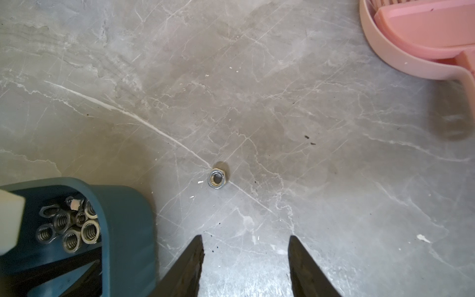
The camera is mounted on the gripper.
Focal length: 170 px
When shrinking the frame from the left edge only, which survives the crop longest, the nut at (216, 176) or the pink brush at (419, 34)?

The pink brush

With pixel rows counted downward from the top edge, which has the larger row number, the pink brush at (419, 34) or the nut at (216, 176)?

The nut

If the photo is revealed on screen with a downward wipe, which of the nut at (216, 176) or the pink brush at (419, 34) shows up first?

The pink brush

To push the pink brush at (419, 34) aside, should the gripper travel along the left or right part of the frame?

Right

